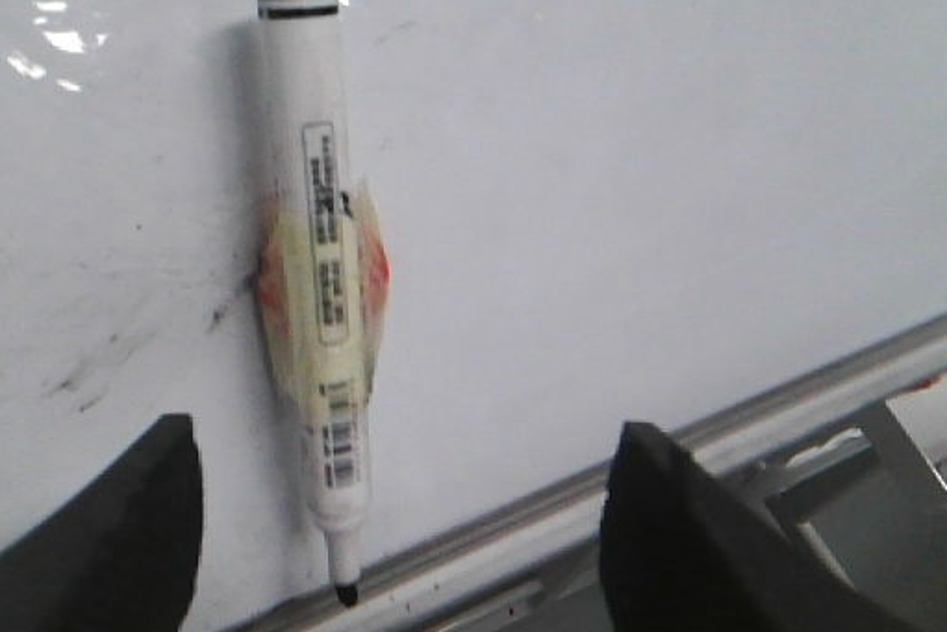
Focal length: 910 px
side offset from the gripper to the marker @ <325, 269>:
1.6cm left
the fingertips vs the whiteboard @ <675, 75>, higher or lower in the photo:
lower
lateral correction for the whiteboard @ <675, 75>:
7.2cm right
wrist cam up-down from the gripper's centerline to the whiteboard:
2.4cm up
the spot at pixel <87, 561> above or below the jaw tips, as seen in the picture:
below
